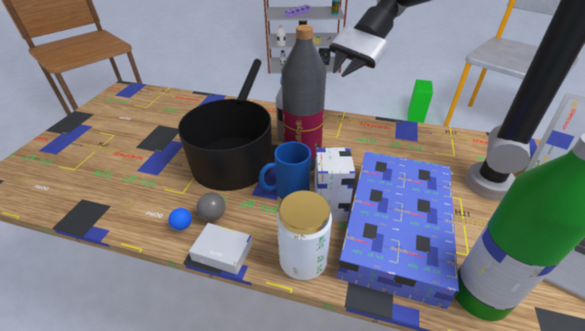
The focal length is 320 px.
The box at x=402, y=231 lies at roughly 54.8cm from the camera.
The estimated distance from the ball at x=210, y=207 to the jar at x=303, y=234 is 22.4cm.
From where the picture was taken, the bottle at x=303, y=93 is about 61.0cm away.
